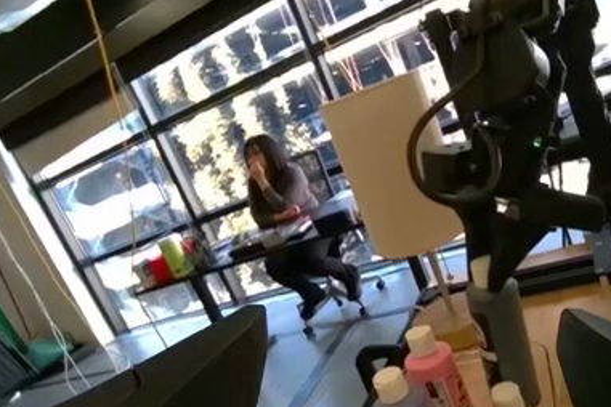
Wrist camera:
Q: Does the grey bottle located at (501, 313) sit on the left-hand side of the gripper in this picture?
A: nope
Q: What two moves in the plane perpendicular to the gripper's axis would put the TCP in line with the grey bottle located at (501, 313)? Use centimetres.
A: right: 11.6 centimetres, then down: 17.2 centimetres
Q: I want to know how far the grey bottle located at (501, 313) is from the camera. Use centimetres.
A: about 47.8 centimetres
